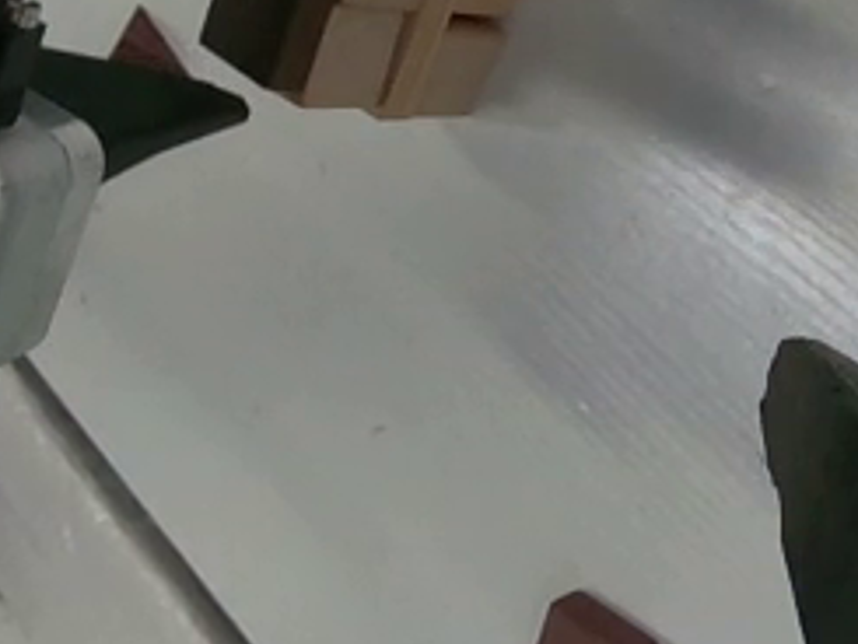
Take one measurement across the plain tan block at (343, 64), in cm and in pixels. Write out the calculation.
True size ≈ 2.8 cm
Edges: (332, 106), (359, 8)
Size in pixels = √((359 - 332)² + (106 - 8)²) = 102 px
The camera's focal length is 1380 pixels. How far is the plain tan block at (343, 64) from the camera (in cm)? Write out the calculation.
Distance from the camera = focal length · true size / size in pixels = 1380 · 2.8 / 102 = 37.9 cm
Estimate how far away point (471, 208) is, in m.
0.42
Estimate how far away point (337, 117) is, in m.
0.46
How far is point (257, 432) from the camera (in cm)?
49.3
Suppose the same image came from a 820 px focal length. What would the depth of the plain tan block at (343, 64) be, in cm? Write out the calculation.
Distance from the camera = focal length · true size / size in pixels = 820 · 2.8 / 102 = 22.5 cm
